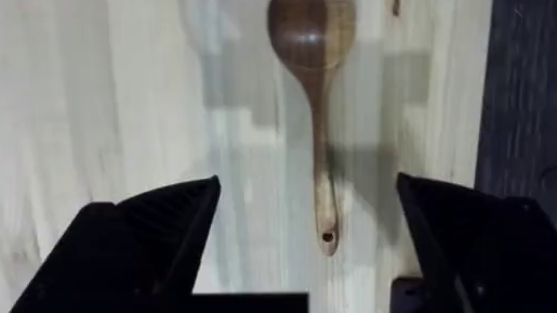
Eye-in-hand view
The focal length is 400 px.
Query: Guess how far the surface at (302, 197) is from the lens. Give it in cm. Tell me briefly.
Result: The surface at (302, 197) appears at a camera distance of 35.5 cm.
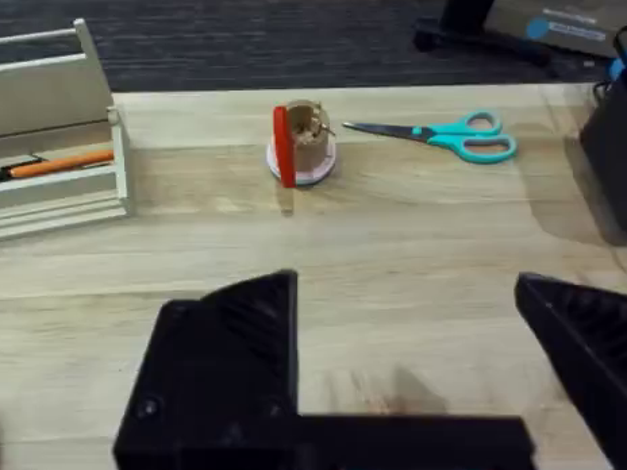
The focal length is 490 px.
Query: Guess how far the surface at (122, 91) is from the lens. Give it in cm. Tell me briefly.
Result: The surface at (122, 91) appears at a camera distance of 172.6 cm.
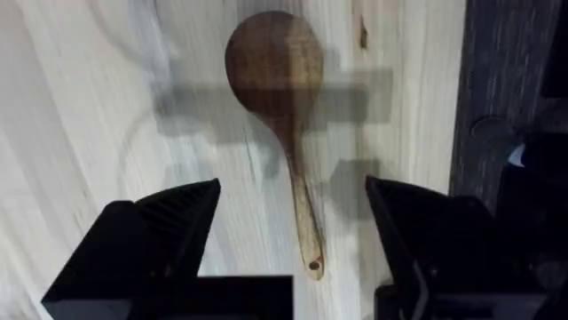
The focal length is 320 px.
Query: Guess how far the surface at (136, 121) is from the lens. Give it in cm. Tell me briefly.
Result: The surface at (136, 121) appears at a camera distance of 25.0 cm.
